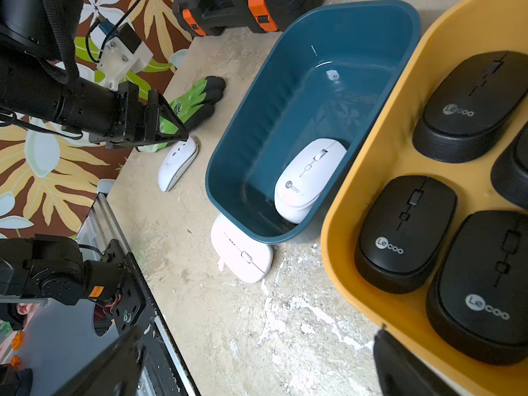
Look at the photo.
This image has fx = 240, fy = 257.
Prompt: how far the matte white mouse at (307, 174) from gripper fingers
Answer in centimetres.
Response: Approximately 19 centimetres.

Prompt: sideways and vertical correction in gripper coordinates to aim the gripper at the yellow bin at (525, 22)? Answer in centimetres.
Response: Move 20 centimetres right and 13 centimetres up.

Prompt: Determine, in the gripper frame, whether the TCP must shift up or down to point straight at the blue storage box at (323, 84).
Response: Move the gripper up.

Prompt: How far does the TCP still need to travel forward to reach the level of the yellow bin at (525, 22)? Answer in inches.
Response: That'd be 6 inches.

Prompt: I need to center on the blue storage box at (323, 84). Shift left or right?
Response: right

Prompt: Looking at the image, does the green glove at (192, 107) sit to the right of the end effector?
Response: no

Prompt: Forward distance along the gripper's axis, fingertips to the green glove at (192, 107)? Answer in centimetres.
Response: Still 43 centimetres.

